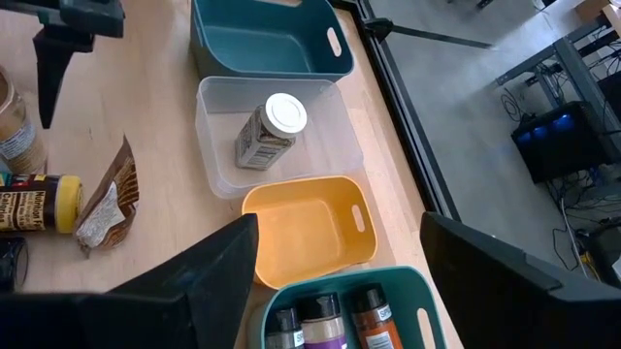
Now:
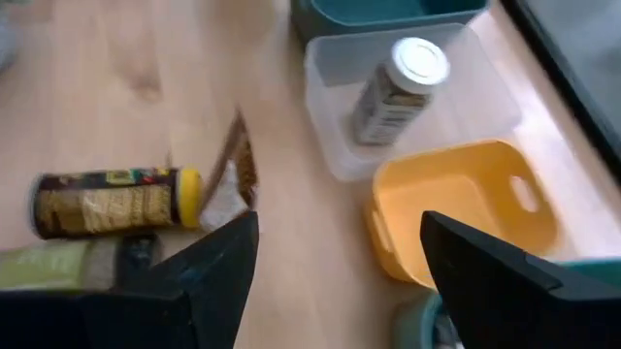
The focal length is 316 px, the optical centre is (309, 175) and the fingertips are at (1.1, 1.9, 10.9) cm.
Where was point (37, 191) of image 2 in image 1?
out of view
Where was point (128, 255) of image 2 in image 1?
out of view
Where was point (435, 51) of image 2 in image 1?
[298, 107]
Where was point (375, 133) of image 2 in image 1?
[251, 160]
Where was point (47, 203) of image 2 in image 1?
out of view
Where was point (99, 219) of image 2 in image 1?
out of view
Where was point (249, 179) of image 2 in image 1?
[131, 196]
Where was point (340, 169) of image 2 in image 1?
[217, 189]
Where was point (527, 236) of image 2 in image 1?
[359, 251]
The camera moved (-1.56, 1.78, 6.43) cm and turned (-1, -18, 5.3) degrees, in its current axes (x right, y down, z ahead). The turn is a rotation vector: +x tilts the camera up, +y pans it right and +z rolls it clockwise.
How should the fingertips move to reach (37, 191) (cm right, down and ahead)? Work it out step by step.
In image 1: out of view, so can't triangulate
Estimated depth ~ 21.2 cm
Right of the camera ~ -18.5 cm
Down from the camera ~ 1.1 cm
From the fingertips = (right, down, depth) - fingertips = (-18.5, 1.1, 21.2) - (1.1, 1.9, 10.9) = (-19.6, -0.8, 10.3) cm
Between the fingers? no
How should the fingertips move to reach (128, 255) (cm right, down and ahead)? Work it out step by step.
In image 1: out of view, so can't triangulate
Estimated depth ~ 21.5 cm
Right of the camera = (x - centre x) * depth / focal length = (128 - 309) * 21.5 / 316 = -12.3 cm
Down from the camera = (y - centre y) * depth / focal length = (255 - 175) * 21.5 / 316 = 5.4 cm
From the fingertips = (right, down, depth) - fingertips = (-12.3, 5.4, 21.5) - (1.1, 1.9, 10.9) = (-13.4, 3.5, 10.6) cm
Between the fingers? no
